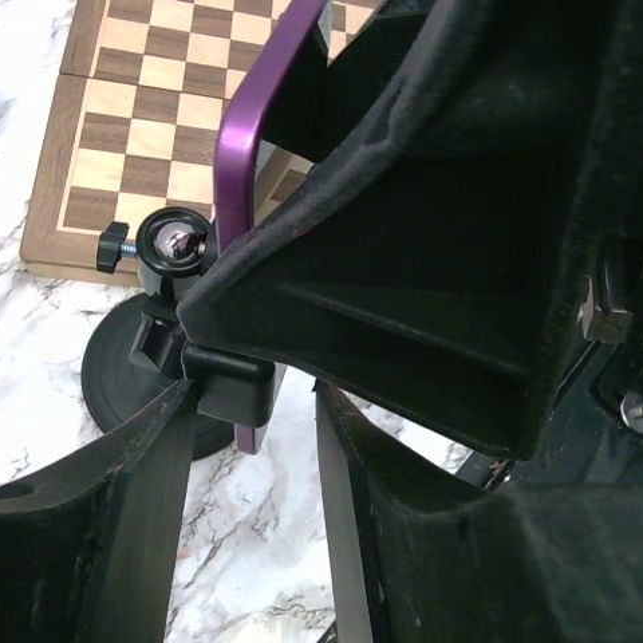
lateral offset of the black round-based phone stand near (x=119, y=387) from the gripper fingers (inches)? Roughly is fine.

Looks like 3 inches left.

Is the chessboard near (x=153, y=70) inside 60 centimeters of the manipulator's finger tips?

yes

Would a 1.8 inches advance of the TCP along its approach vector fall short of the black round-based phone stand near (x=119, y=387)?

yes

